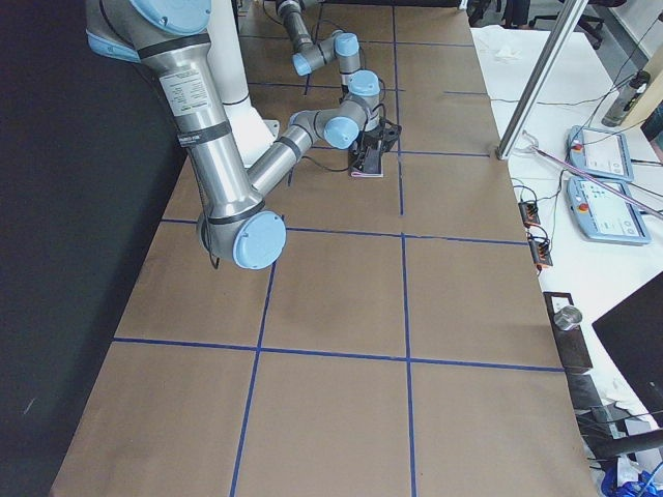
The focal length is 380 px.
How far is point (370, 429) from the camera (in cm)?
90.9
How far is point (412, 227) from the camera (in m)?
1.258
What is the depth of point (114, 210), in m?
1.156
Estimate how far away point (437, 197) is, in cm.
133.5
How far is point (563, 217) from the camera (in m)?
1.407
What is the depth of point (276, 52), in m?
1.864
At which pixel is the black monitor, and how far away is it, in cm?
(632, 331), 88.1 cm
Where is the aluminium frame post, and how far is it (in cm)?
(569, 16), 101.7 cm
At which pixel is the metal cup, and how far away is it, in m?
(567, 318), 1.079 m
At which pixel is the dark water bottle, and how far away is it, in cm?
(639, 81), 156.1 cm
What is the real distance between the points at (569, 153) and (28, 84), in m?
1.788
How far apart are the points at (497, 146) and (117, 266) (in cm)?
139.4
